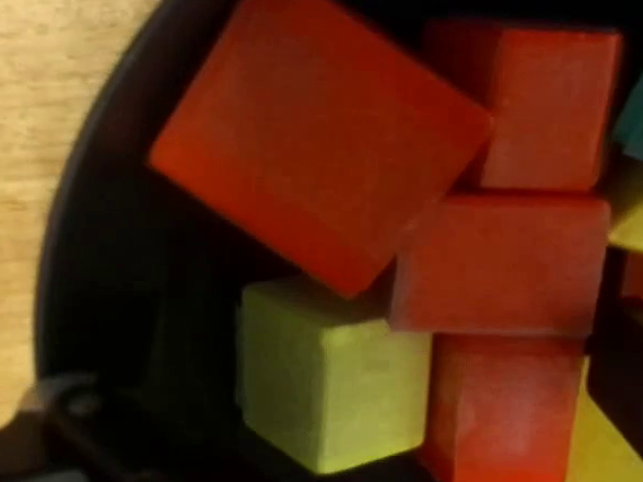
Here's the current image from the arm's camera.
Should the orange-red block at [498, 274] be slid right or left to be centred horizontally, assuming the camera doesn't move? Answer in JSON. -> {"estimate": "left"}
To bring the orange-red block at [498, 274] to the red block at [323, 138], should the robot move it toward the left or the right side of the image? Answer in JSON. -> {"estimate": "left"}
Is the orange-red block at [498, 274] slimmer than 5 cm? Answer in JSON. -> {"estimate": true}
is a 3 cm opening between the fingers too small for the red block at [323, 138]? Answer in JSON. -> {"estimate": true}
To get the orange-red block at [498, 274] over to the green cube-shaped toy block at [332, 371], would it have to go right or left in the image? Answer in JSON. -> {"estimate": "left"}
